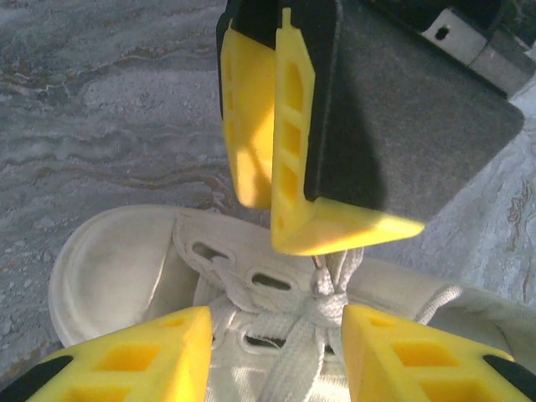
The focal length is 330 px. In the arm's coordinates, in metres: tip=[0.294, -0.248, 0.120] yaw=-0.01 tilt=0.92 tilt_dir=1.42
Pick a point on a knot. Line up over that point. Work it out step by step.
Knot: pixel (322, 310)
Where the gripper would land: (258, 336)
Gap right in the image ≈ 0.019 m
Gap up in the image ≈ 0.006 m
Image right, in the arm's axes = (cos(yaw), sin(yaw)) = (cos(-0.01), sin(-0.01)) = (1.000, -0.010)
Image up, in the arm's axes = (-sin(yaw), cos(yaw)) = (0.010, 1.000)
Move = gap right × image right + gap up × image up = 0.019 × (1.000, -0.010) + 0.006 × (0.010, 1.000) = (0.019, 0.006) m
New position = tip + move = (0.294, -0.248) + (0.019, 0.006) = (0.313, -0.242) m
Distance to move = √(0.019² + 0.006²) = 0.01992 m
Lined up before moving (within 0.02 m)? 0.01992 < 0.02, so yes
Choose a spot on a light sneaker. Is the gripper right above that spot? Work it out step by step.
Light sneaker: pixel (142, 263)
Where the gripper would land: (258, 336)
Gap right in the image ≈ -0.050 m
Gap up in the image ≈ 0.029 m
Image right, in the arm's axes = (cos(yaw), sin(yaw)) = (cos(-0.01), sin(-0.01)) = (1.000, -0.010)
Image up, in the arm's axes = (-sin(yaw), cos(yaw)) = (0.010, 1.000)
Move = gap right × image right + gap up × image up = -0.050 × (1.000, -0.010) + 0.029 × (0.010, 1.000) = (-0.050, 0.030) m
New position = tip + move = (0.294, -0.248) + (-0.050, 0.030) = (0.244, -0.218) m
Distance to move = √((-0.050)² + 0.030²) = 0.058 m
Lined up (within 0.02 m)? 0.058 ≥ 0.02, so no
